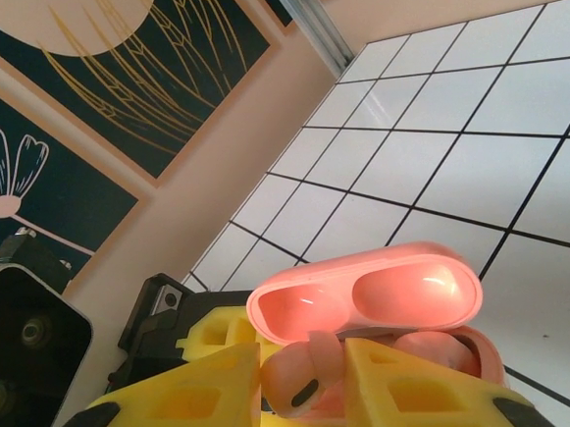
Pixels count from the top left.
Query: Range to the open lid at column 374, row 293?
(A) 9.5 cm (B) 4.7 cm
Result: A
Query: Taking depth into account, what's the distance between pixel column 67, row 6 and pixel column 25, row 72?
(A) 7.4 cm (B) 10.5 cm (C) 14.8 cm (D) 5.2 cm
Result: B
Query: For this image, determine the depth of pixel column 391, row 321.
(A) 4.6 cm (B) 9.4 cm
Result: B
Query: What's the straight distance from pixel column 455, row 236 over to the open lid at column 374, row 293?
(A) 8.6 cm (B) 48.0 cm (C) 15.3 cm (D) 27.1 cm
Result: D
